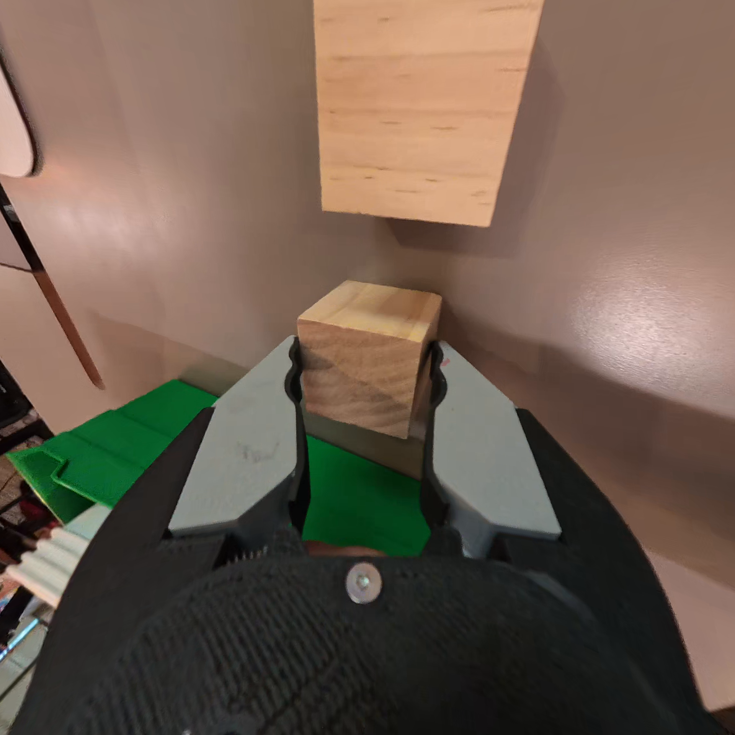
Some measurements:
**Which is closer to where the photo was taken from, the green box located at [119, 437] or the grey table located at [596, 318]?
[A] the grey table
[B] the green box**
A

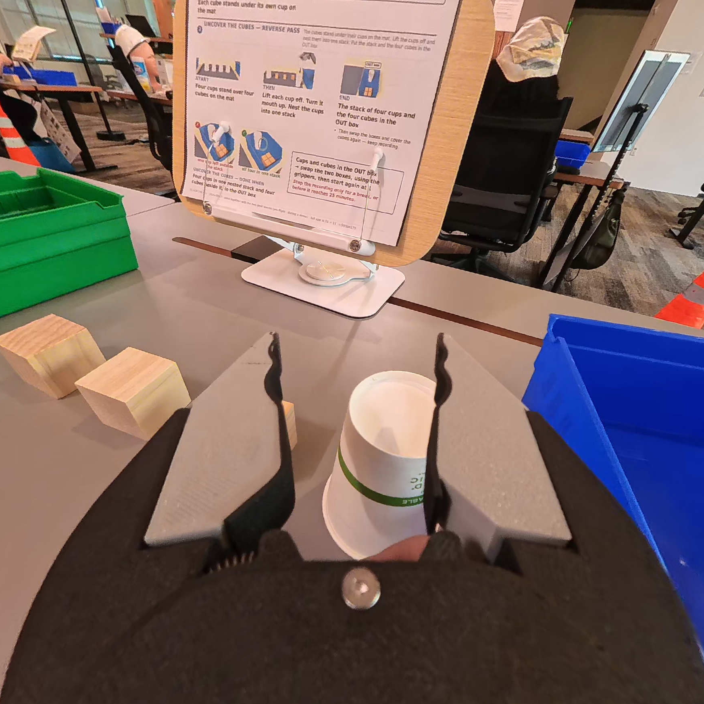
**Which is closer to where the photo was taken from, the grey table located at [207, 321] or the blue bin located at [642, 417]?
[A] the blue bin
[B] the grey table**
A

